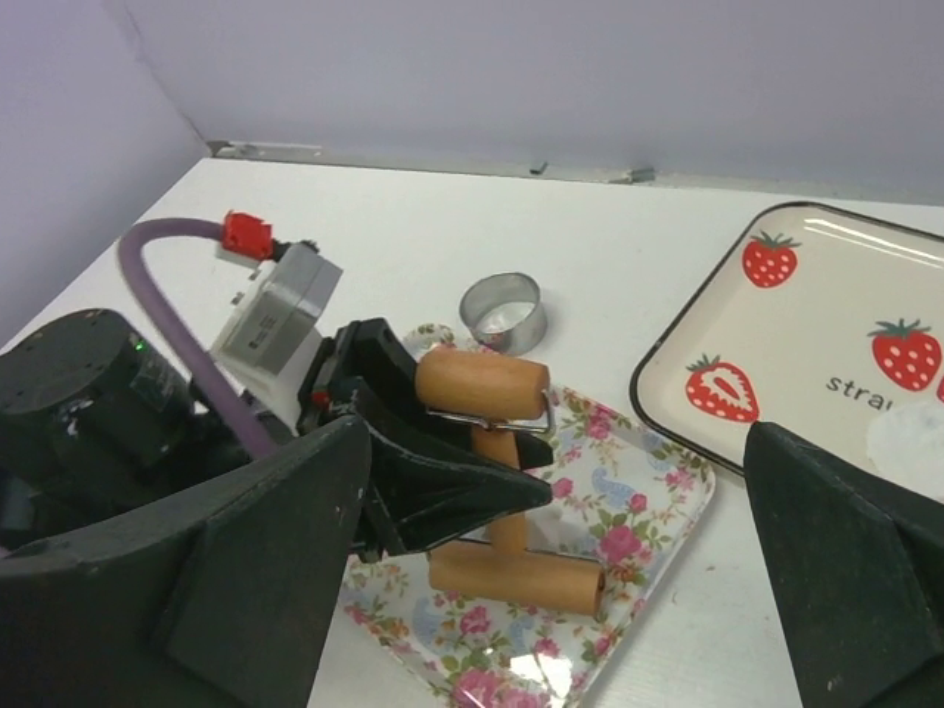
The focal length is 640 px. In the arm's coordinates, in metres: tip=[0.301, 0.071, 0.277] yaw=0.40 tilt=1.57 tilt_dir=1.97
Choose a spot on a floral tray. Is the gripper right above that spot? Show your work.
Floral tray: pixel (502, 655)
Spot straight below the gripper: (665, 696)
Error right in the image: about -0.097 m
Error up in the image: about 0.027 m
Image right, in the arm's axes = (cos(yaw), sin(yaw)) = (cos(0.40), sin(0.40)) = (0.921, 0.389)
Image up, in the arm's axes = (-sin(yaw), cos(yaw)) = (-0.389, 0.921)
Move = error right * image right + error up * image up = -0.097 * (0.921, 0.389) + 0.027 * (-0.389, 0.921) = (-0.100, -0.013) m
Goal = tip + move = (0.301, 0.071) + (-0.100, -0.013) = (0.201, 0.058) m
Length of the move = sqrt((-0.100)^2 + (-0.013)^2) = 0.101 m
Lined up (within 0.02 m)? 0.101 >= 0.02, so no
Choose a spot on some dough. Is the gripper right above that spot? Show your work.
Dough: pixel (927, 446)
Spot straight below the gripper: (665, 696)
Error right in the image: about 0.182 m
Error up in the image: about 0.138 m
Image right, in the arm's axes = (cos(yaw), sin(yaw)) = (cos(0.40), sin(0.40)) = (0.921, 0.389)
Image up, in the arm's axes = (-sin(yaw), cos(yaw)) = (-0.389, 0.921)
Move = error right * image right + error up * image up = 0.182 * (0.921, 0.389) + 0.138 * (-0.389, 0.921) = (0.114, 0.198) m
Goal = tip + move = (0.301, 0.071) + (0.114, 0.198) = (0.415, 0.269) m
Length of the move = sqrt(0.114^2 + 0.198^2) = 0.228 m
Lined up (within 0.02 m)? 0.228 >= 0.02, so no
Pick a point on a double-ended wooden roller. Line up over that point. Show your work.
Double-ended wooden roller: pixel (480, 384)
Spot straight below the gripper: (665, 696)
Error right in the image: about -0.062 m
Error up in the image: about 0.101 m
Image right, in the arm's axes = (cos(yaw), sin(yaw)) = (cos(0.40), sin(0.40)) = (0.921, 0.389)
Image up, in the arm's axes = (-sin(yaw), cos(yaw)) = (-0.389, 0.921)
Move = error right * image right + error up * image up = -0.062 * (0.921, 0.389) + 0.101 * (-0.389, 0.921) = (-0.096, 0.069) m
Goal = tip + move = (0.301, 0.071) + (-0.096, 0.069) = (0.205, 0.140) m
Length of the move = sqrt((-0.096)^2 + 0.069^2) = 0.118 m
Lined up before moving (within 0.02 m)? 0.118 >= 0.02, so no
